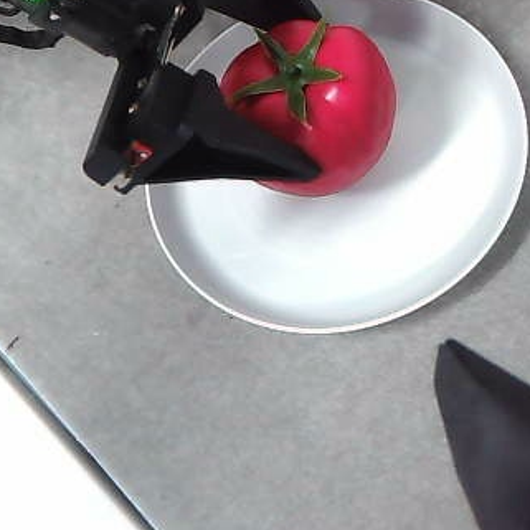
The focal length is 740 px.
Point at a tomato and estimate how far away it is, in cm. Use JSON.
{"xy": [316, 83], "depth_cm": 30.6}
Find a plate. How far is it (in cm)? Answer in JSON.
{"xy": [352, 260], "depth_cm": 35.0}
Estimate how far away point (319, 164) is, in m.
0.316
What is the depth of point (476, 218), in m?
0.336
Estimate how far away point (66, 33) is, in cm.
28.5
